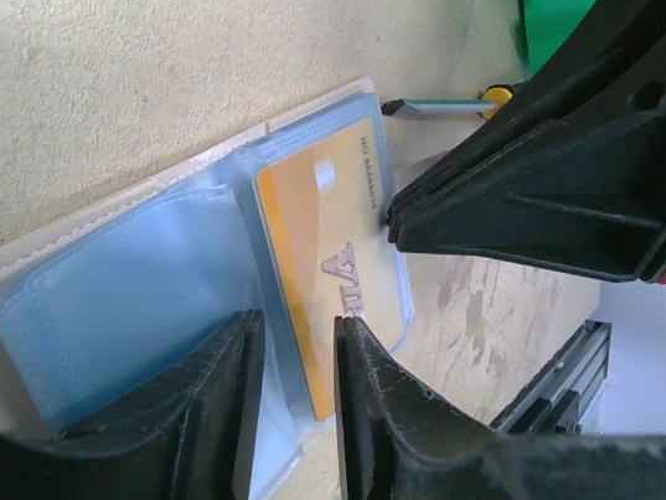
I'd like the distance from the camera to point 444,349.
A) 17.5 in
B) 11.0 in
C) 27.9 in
B) 11.0 in
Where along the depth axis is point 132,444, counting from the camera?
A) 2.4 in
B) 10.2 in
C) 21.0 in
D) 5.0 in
A) 2.4 in
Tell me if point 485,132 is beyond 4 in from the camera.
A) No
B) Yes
B) Yes
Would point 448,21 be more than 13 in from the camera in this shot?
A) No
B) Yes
A) No
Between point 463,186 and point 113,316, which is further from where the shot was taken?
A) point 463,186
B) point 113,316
A) point 463,186
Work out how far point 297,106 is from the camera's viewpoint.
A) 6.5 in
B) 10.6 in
A) 6.5 in
